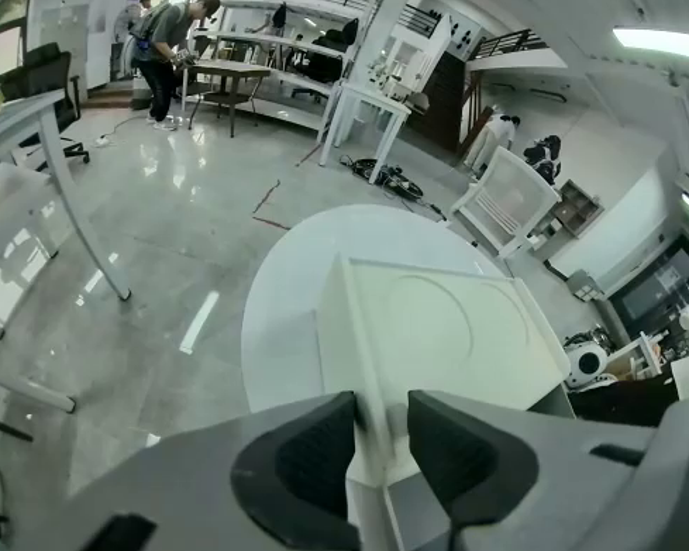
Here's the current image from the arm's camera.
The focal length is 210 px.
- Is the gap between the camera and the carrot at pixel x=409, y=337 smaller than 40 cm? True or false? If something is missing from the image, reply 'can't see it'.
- can't see it
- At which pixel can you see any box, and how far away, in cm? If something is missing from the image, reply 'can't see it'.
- x=450, y=330, 15 cm
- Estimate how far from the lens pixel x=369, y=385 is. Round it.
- The depth is 10 cm.
